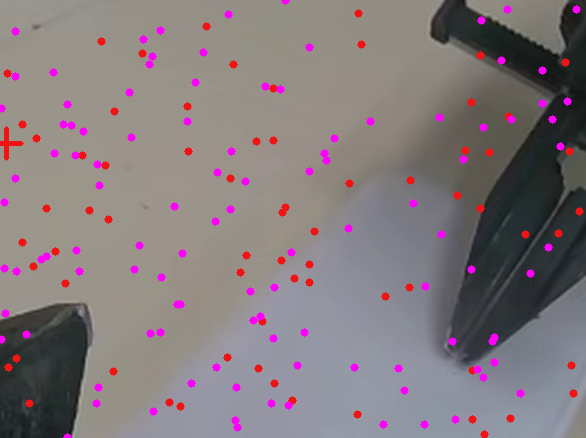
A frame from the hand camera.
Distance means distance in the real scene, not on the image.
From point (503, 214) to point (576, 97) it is 3.4 centimeters.
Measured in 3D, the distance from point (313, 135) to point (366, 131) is 2.2 centimeters.
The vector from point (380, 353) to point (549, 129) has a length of 8.0 centimeters.
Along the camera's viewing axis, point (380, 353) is 26.0 centimeters out.
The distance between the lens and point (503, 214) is 22.7 centimeters.
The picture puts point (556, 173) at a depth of 22.7 centimeters.
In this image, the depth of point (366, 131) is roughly 33.1 centimeters.
